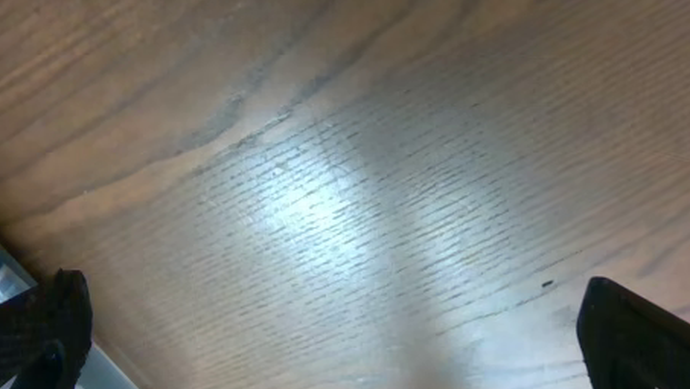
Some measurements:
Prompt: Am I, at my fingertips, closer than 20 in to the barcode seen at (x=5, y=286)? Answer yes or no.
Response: Yes

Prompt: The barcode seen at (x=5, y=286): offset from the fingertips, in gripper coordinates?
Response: Left by 6.9 in, then down by 4.3 in, then forward by 5.1 in

